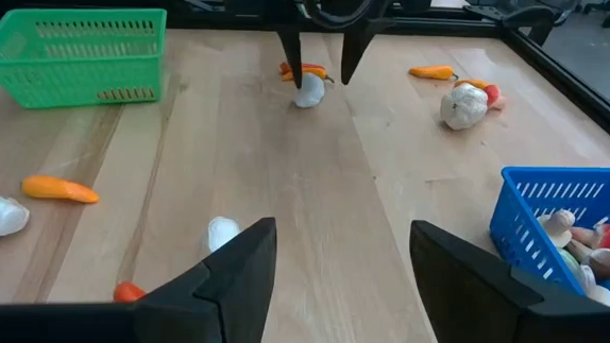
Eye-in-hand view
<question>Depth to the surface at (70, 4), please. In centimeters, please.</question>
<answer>Estimated at 48.3 cm.</answer>
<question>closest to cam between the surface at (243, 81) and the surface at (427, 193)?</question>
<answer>The closer one is the surface at (427, 193).</answer>
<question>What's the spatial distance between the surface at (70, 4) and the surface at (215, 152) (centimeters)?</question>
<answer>It's about 36.2 cm.</answer>
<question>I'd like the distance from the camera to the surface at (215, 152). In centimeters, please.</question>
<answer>Somewhere near 31.9 cm.</answer>
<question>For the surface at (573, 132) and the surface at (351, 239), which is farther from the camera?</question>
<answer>Looks like the surface at (573, 132).</answer>
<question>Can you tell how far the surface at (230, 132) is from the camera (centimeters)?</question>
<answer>Estimated at 34.0 cm.</answer>
